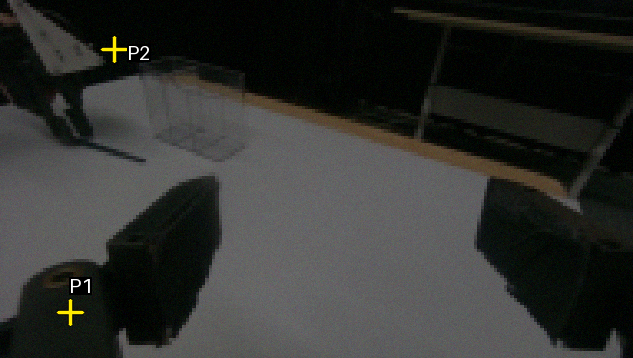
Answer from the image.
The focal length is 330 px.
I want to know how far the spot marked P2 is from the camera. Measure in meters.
1.23 m.
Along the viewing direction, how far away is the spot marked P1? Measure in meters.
0.05 m.
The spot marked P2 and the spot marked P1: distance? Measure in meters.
1.48 m.
